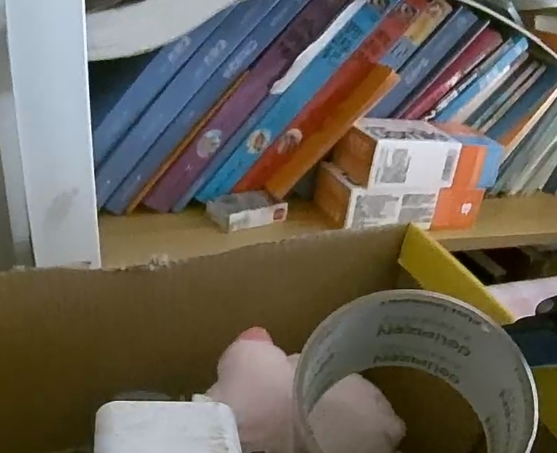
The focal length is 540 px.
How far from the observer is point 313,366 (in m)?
0.18

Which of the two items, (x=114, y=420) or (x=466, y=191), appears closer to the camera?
(x=114, y=420)

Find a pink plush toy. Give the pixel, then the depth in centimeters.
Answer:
[258, 382], 21.5 centimeters

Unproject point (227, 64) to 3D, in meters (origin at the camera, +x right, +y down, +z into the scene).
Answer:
(-0.033, -0.119, 0.380)

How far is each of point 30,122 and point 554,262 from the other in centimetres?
67.0

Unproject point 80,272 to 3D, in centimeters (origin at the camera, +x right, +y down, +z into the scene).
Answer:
(-7.8, 1.7, 20.3)

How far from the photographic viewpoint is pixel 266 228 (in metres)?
0.41

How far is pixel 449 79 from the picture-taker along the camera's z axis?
1.491ft

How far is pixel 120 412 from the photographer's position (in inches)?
5.40

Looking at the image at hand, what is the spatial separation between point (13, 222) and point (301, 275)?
0.18 meters

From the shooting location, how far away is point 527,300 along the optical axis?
46.1 centimetres

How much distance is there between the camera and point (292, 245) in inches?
9.67

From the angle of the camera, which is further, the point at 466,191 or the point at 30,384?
the point at 466,191

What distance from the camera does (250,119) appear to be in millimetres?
401

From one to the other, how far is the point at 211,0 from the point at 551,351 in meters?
0.26

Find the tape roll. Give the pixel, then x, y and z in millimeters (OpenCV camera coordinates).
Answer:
[416, 404], at (78, 92, 275)

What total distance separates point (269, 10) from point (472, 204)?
0.24 meters

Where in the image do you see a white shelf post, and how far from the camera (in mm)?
(41,50), 238 mm

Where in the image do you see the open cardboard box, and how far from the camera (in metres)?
(99,325), 0.214 metres

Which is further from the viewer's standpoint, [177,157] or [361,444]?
[177,157]

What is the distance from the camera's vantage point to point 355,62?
41.8cm
